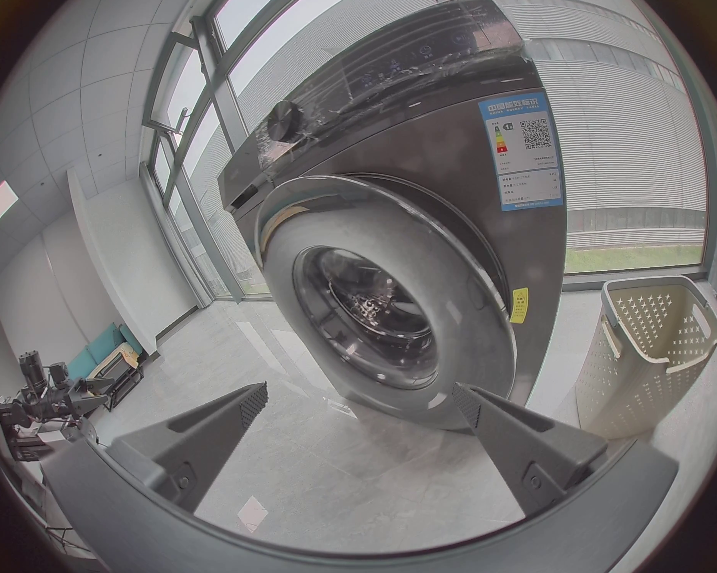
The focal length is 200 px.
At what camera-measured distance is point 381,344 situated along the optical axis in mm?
467

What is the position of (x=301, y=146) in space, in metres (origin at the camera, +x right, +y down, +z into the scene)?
(-0.078, -0.190, 0.230)

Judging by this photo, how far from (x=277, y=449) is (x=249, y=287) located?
2.045 m

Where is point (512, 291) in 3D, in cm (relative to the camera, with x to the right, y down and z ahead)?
(18.8, 0.6, 20.7)

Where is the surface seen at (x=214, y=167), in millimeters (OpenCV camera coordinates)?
(-1336, -1108, 1414)

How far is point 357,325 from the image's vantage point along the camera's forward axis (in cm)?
49.8

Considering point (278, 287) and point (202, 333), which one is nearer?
point (278, 287)

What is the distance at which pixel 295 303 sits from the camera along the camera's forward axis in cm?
44.4

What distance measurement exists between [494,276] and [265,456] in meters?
0.897

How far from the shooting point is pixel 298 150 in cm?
23.4

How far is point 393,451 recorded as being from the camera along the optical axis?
0.486 m

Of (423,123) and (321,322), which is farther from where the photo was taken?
(321,322)

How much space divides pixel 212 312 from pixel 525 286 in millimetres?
3399

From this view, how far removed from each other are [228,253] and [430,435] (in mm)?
2499

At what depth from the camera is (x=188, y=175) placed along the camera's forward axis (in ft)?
5.437

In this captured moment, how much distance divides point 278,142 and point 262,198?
0.117 m

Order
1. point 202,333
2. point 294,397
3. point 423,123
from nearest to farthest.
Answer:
point 423,123 → point 294,397 → point 202,333

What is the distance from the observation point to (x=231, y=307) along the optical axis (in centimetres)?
240.3

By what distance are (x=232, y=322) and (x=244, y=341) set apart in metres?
0.660

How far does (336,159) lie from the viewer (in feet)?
0.734

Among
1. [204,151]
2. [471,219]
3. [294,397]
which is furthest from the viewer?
[204,151]

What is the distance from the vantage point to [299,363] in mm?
1005

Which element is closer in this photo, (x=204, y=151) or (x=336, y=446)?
(x=336, y=446)
